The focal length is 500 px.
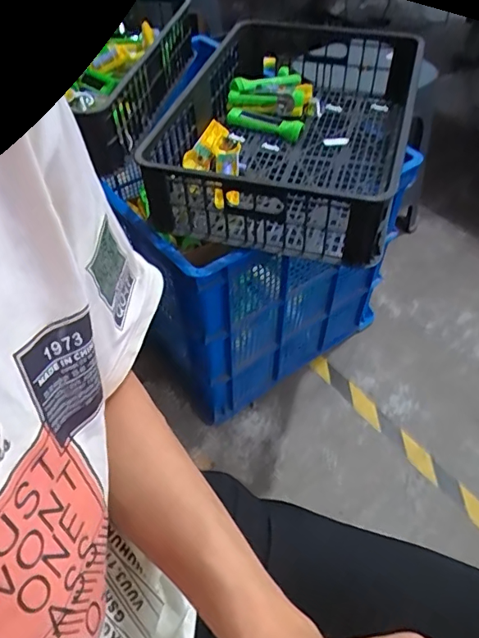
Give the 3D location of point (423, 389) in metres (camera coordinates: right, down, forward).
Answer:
(0.459, 0.177, 1.241)

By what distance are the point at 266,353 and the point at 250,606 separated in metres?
0.879

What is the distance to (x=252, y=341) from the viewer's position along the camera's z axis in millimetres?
1101

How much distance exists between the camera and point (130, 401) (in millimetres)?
375

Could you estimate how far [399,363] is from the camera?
1.309 metres

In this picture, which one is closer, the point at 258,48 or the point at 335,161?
the point at 335,161

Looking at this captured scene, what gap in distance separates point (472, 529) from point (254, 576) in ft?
3.086

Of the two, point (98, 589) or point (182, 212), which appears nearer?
point (98, 589)

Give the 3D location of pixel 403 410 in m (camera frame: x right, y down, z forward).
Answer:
(0.387, 0.215, 1.173)

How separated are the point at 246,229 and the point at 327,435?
58.6 centimetres

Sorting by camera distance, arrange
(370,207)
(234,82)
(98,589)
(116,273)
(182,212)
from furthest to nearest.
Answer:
(234,82) → (182,212) → (370,207) → (116,273) → (98,589)

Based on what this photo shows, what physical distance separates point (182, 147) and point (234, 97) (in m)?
0.246

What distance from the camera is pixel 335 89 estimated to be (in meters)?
1.110

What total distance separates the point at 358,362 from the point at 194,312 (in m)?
0.559

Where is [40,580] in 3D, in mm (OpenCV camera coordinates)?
(-100, 132, 251)

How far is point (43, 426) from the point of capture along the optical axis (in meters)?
0.254

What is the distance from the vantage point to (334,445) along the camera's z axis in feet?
3.806

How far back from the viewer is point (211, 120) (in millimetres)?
1001

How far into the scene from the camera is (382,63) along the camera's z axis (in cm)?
102.3

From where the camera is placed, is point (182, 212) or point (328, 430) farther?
point (328, 430)

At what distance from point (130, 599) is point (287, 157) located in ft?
2.695

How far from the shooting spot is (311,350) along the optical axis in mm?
1244

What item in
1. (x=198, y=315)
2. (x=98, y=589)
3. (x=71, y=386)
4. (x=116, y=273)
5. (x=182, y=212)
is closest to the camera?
(x=71, y=386)
